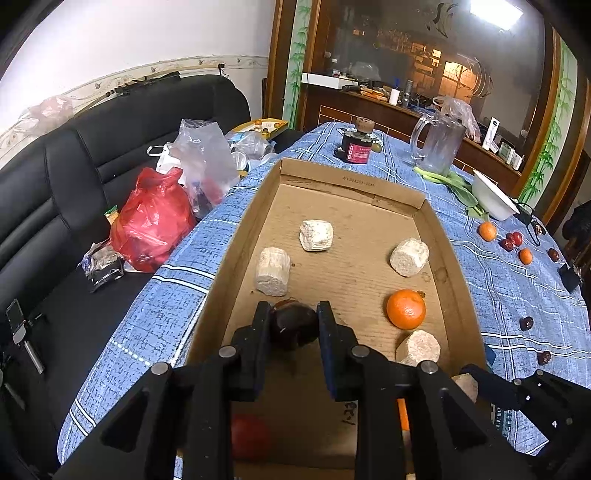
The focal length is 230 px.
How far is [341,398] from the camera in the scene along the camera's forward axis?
0.214 feet

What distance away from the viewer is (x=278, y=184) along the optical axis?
279 millimetres

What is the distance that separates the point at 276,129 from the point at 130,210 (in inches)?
32.71

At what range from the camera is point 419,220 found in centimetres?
27.0

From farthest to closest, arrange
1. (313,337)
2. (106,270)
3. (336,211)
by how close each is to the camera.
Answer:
(106,270)
(336,211)
(313,337)

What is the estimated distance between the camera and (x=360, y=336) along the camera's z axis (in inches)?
6.26

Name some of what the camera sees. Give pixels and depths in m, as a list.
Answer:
- dark fruit (293,325): 0.109 m
- box (436,229): 0.233 m

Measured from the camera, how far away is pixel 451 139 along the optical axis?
0.35 metres

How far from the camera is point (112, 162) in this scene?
0.58m

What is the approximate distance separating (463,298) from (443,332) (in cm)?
3.6

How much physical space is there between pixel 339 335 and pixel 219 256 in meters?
0.14

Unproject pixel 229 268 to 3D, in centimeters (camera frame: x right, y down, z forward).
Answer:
(-4.7, 1.4, 15.7)

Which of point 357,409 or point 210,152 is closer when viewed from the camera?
point 357,409

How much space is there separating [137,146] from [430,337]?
986 mm

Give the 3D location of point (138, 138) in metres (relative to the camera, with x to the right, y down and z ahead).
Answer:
(-0.603, -0.427, 0.650)

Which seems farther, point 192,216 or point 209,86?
point 209,86

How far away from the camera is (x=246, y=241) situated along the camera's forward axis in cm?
19.0

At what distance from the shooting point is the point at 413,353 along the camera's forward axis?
13.0 centimetres
